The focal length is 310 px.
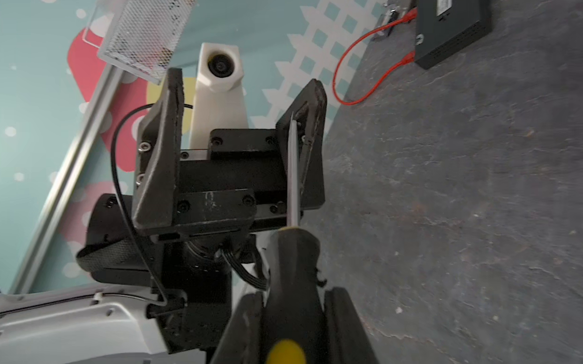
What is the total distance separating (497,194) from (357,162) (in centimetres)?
23.9

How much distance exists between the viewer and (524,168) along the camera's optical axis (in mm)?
293

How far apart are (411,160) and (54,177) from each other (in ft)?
1.99

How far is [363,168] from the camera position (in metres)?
0.51

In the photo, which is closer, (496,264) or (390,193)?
(496,264)

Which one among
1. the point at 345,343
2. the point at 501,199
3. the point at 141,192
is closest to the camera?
the point at 345,343

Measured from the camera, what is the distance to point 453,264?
0.33m

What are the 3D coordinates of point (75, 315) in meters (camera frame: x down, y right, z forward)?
(0.107, -0.190, 0.292)

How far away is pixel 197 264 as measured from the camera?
0.920ft

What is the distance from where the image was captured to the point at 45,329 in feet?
0.94

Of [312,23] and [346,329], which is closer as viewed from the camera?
[346,329]

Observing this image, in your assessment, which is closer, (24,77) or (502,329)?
(502,329)

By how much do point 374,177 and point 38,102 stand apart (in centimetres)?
57.5

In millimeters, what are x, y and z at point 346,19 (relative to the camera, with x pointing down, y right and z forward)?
(-336, 122, 651)

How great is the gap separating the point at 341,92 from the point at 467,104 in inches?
12.71

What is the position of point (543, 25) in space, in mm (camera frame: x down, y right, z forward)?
(-155, 268, 313)

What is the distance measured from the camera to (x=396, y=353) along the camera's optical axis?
35.9cm

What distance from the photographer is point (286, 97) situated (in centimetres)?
65.8

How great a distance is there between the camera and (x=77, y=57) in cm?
52.4

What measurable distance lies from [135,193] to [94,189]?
50.9 centimetres

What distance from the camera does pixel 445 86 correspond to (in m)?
0.41

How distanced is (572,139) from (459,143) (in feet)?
0.36

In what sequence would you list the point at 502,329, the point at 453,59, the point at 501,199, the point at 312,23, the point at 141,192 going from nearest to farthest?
the point at 141,192 → the point at 502,329 → the point at 501,199 → the point at 453,59 → the point at 312,23
